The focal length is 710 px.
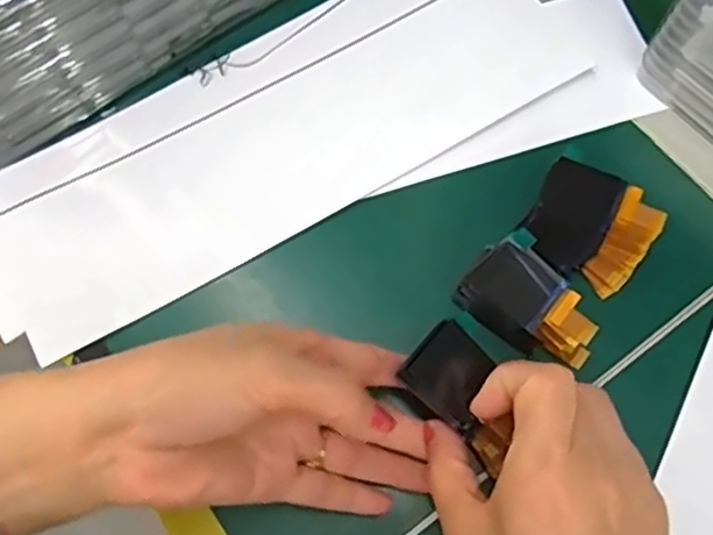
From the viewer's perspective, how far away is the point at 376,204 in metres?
0.358

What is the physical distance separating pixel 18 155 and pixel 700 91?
347mm

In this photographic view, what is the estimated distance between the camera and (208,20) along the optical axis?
0.382 m

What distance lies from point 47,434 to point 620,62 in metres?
0.333

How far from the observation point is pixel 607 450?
25.9 cm

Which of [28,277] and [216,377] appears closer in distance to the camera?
[216,377]

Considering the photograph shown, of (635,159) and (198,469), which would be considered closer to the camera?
(198,469)

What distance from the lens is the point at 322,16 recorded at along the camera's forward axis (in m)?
0.401

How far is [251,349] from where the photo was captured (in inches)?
9.61

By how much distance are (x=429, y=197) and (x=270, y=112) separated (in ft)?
0.321

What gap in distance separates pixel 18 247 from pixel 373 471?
0.681 ft

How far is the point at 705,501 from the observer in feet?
1.005

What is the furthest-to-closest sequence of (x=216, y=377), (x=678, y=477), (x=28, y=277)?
1. (x=28, y=277)
2. (x=678, y=477)
3. (x=216, y=377)

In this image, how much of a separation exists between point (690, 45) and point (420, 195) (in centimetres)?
14.9

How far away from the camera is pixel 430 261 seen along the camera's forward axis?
13.86 inches

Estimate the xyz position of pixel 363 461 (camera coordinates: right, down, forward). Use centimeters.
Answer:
(0.3, 8.2, 30.1)

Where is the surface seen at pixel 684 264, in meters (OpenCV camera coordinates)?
(0.159, -0.001, 0.347)

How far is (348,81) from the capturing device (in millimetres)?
388

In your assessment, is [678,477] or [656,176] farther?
[656,176]

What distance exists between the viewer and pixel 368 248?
35.5cm

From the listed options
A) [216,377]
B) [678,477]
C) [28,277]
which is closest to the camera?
[216,377]

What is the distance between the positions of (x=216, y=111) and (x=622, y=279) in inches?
8.78

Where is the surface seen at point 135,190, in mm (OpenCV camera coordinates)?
(-113, -39, 365)
